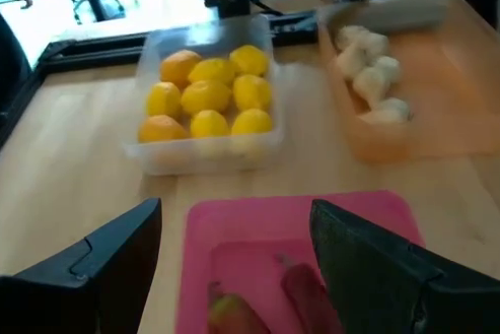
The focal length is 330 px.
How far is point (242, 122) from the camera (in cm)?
38.5
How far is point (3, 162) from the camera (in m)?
0.48
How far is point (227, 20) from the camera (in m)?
0.51
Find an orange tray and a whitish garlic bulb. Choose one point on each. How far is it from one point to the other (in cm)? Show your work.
Orange tray: pixel (462, 86), depth ≈ 42.0 cm
Whitish garlic bulb: pixel (370, 84), depth ≈ 40.2 cm
Offset across the image ≈ 13.0 cm
Depth offset = 42.0 − 40.2 = 1.8 cm
Straight-line distance = √(offset across the image² + depth offset²) = √(13.0² + 1.8²) = 13.1 cm
